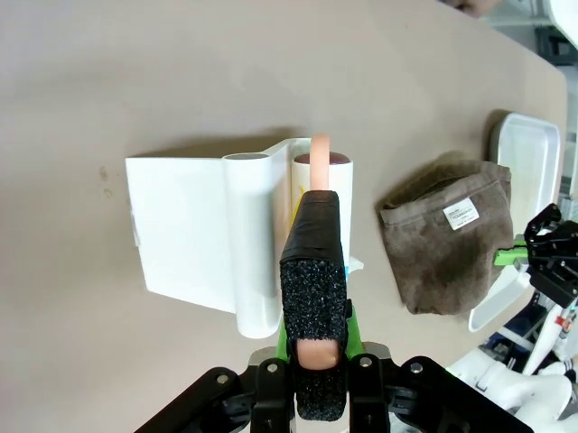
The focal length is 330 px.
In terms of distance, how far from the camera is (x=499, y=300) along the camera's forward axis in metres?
0.54

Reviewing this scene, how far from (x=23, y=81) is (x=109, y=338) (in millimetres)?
210

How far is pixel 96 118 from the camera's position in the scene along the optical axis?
187 millimetres

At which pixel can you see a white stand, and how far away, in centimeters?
(194, 236), 19.8 centimeters

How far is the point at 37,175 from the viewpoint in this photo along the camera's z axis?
0.18 m

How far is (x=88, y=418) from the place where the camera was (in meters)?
0.24

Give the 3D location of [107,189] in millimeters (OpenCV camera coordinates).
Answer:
(-127, -22, 204)

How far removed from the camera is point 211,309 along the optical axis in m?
0.27

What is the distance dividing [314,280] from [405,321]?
36.9 cm

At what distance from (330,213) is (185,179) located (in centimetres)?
9.8

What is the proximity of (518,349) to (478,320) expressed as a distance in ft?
5.95

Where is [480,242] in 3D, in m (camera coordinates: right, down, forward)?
(0.198, 0.022, 0.300)

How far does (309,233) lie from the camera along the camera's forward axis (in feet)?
0.38

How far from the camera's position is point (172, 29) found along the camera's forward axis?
0.19 m

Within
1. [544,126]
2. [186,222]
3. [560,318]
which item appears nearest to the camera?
[186,222]

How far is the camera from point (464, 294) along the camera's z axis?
0.32 metres

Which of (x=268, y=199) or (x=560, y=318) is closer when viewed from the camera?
(x=268, y=199)

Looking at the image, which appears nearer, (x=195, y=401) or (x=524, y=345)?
(x=195, y=401)
